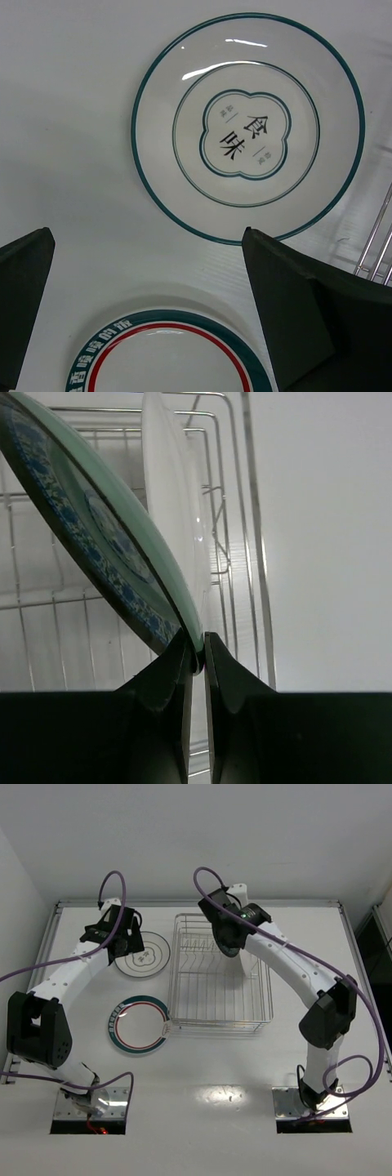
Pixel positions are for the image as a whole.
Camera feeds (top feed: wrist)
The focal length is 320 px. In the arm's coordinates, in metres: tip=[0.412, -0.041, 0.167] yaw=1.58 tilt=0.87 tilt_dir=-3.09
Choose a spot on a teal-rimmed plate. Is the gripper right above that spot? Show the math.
Teal-rimmed plate: at (247, 127)
Going straight down, the gripper lands at: (160, 215)
Offset right in the picture ≈ 0.081 m
Offset up in the picture ≈ 0.081 m
Picture right, in the arm's axes = (cos(yaw), sin(yaw)) = (cos(1.58), sin(1.58)) = (-0.009, 1.000)
Picture up, in the arm's axes = (-sin(yaw), cos(yaw)) = (-1.000, -0.009)
Move = offset right × picture right + offset up × picture up = 0.081 × (-0.009, 1.000) + 0.081 × (-1.000, -0.009) = (-0.082, 0.080) m
New position = tip + move = (0.412, -0.041) + (-0.082, 0.080) = (0.330, 0.039) m
Length of the move = √((-0.082)² + 0.080²) = 0.115 m
Lined up (within 0.02 m)? 0.115 ≥ 0.02, so no
